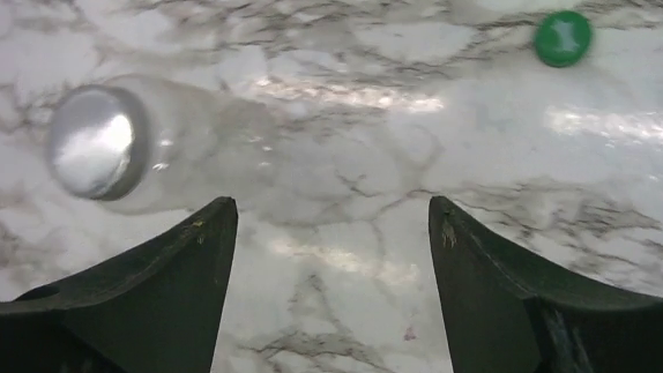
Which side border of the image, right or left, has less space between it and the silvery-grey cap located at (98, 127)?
left
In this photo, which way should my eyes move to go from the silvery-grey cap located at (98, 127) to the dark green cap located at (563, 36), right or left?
right
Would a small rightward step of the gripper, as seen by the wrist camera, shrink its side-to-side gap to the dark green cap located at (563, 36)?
yes
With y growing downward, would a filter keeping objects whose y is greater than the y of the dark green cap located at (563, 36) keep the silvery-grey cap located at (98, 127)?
yes
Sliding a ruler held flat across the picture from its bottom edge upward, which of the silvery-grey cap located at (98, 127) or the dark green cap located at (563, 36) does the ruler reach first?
the silvery-grey cap
